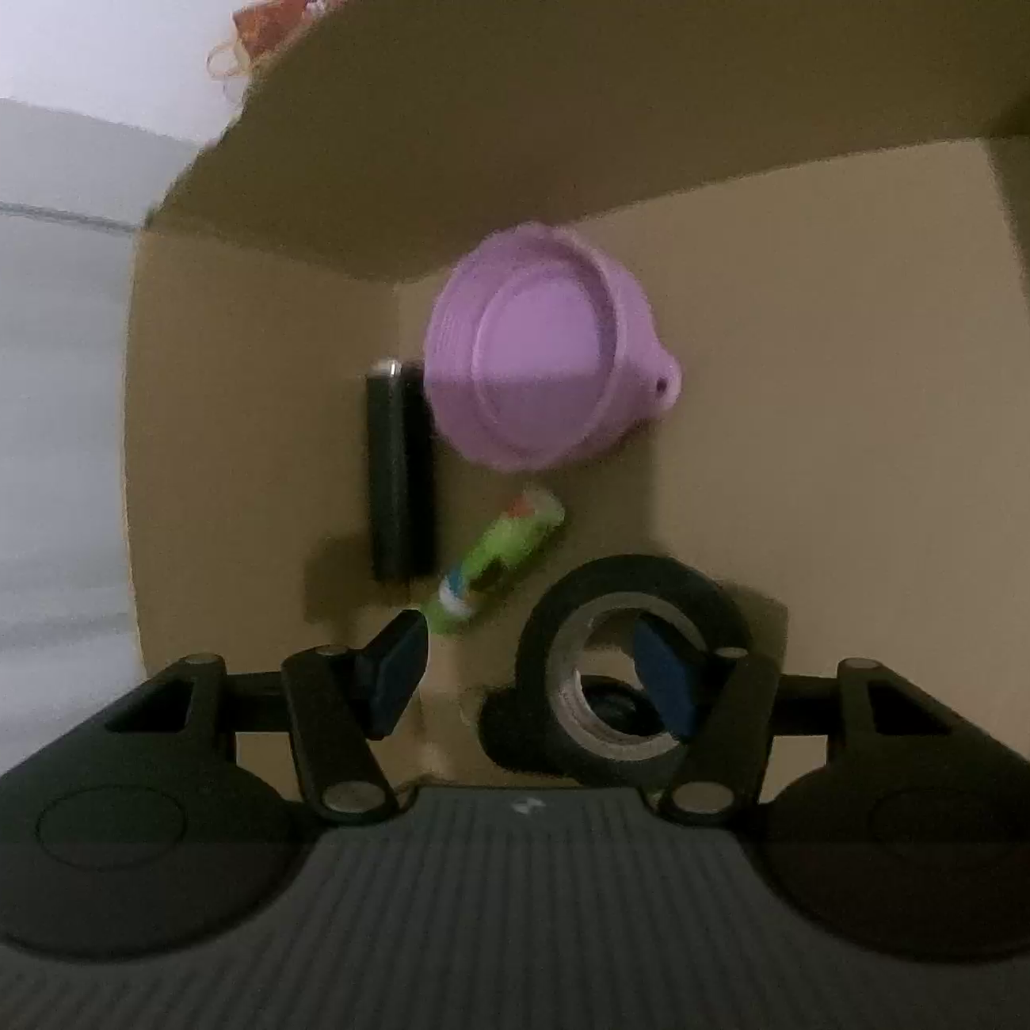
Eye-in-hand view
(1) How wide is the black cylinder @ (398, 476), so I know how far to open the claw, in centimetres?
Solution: About 2.5 centimeters.
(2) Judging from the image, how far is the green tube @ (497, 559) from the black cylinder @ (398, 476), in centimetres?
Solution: About 4.9 centimeters.
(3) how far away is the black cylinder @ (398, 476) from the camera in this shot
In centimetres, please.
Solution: About 20.6 centimeters.
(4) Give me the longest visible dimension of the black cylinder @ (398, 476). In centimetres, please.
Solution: About 8.0 centimeters.
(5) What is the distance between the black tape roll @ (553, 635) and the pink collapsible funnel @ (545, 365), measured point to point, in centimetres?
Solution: About 8.6 centimeters.
